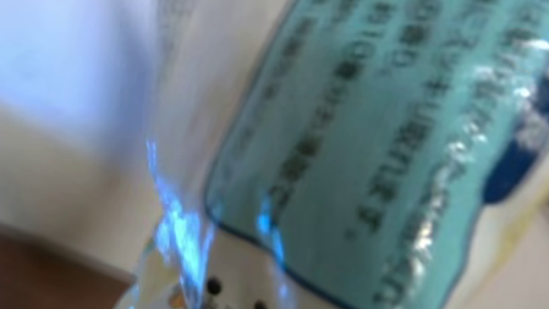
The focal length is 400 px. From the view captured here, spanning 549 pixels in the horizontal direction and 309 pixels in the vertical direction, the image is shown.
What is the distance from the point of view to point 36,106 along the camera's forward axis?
0.262 m

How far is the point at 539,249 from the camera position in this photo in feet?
1.356

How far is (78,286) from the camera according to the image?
0.369 metres

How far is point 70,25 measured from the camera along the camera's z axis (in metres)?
0.231

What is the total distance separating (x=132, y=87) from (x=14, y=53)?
0.229ft

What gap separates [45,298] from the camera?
0.340 meters

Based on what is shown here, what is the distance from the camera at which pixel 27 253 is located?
0.351m

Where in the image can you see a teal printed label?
[374, 170]

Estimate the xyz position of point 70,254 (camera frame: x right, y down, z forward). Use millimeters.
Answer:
(-195, 96, 374)

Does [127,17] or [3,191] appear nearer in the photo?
[127,17]

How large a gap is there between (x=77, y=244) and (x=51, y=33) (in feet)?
0.690

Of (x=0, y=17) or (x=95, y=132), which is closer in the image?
(x=0, y=17)

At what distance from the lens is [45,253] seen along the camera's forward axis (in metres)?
0.363

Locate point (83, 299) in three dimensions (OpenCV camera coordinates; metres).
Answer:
(-0.178, 0.136, 0.364)

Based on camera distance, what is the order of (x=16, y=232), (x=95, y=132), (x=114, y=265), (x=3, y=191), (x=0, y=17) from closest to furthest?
(x=0, y=17), (x=95, y=132), (x=3, y=191), (x=16, y=232), (x=114, y=265)

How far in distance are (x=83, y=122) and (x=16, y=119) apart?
4.4 cm

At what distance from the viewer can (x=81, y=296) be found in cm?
36.5

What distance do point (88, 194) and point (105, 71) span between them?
12.0cm
